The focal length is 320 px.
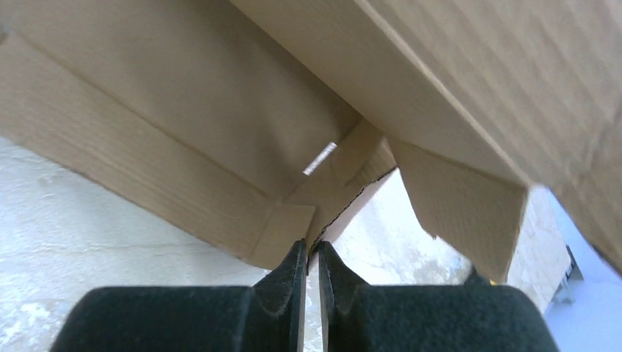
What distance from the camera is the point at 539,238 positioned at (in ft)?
1.458

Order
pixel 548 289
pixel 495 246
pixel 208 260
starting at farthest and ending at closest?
pixel 548 289 > pixel 208 260 > pixel 495 246

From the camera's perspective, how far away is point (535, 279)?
16.56 inches

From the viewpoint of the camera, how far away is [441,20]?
2.44 inches

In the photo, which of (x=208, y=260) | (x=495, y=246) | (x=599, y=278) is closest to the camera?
(x=495, y=246)

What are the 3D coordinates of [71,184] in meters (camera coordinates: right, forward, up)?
(-0.131, 0.168, -0.003)

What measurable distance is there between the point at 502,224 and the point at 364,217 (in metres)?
0.186

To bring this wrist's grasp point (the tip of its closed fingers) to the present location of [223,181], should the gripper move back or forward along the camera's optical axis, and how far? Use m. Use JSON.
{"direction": "forward", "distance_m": 0.060}

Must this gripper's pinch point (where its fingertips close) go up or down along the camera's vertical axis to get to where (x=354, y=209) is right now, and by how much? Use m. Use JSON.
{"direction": "up", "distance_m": 0.021}

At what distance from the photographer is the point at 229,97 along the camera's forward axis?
197mm

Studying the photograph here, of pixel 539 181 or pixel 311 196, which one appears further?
pixel 311 196

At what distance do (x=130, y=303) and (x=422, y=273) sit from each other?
306mm

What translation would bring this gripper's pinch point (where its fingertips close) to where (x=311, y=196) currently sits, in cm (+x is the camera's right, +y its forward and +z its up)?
(-0.1, 5.1, 2.6)

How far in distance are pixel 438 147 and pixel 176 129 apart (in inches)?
6.05

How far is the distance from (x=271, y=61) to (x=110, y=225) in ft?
0.434

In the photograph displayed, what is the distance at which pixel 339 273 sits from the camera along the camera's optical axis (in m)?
0.096

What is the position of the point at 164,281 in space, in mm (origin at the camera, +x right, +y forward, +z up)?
(-89, 186, -60)

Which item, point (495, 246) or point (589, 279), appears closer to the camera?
point (495, 246)

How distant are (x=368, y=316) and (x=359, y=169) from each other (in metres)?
0.140

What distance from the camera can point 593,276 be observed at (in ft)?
1.689

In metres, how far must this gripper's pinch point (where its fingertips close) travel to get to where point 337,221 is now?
0.024

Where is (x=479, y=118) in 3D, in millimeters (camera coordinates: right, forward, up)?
(36, 69, 13)

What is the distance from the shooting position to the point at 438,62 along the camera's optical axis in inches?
2.58

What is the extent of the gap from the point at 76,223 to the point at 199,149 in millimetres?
76

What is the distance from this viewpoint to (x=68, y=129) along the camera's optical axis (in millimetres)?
165

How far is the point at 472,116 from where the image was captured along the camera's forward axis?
6.9 cm

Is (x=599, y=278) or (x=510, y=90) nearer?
(x=510, y=90)
